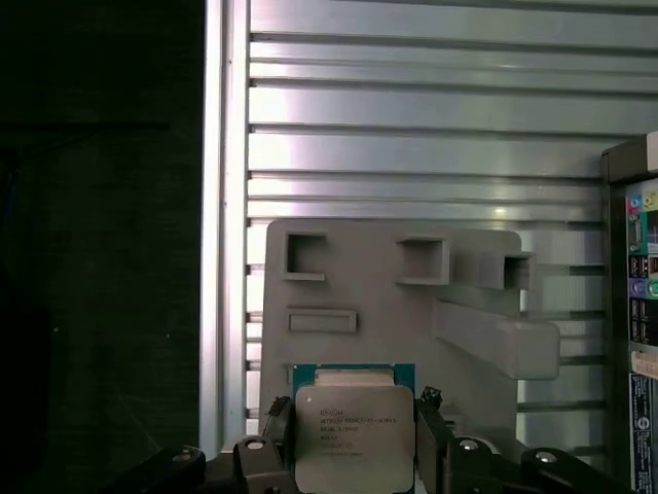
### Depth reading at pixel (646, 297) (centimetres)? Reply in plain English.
That's 32.5cm.

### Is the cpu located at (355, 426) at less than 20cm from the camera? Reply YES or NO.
YES

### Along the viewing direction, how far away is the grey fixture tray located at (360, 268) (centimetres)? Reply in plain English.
I'd say 34.2cm.

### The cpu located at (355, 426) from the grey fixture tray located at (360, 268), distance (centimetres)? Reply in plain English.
Estimated: 20.2cm.

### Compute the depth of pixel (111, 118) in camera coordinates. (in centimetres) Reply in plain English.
About 114.4cm.

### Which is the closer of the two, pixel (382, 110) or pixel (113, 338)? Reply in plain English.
Closer: pixel (382, 110)

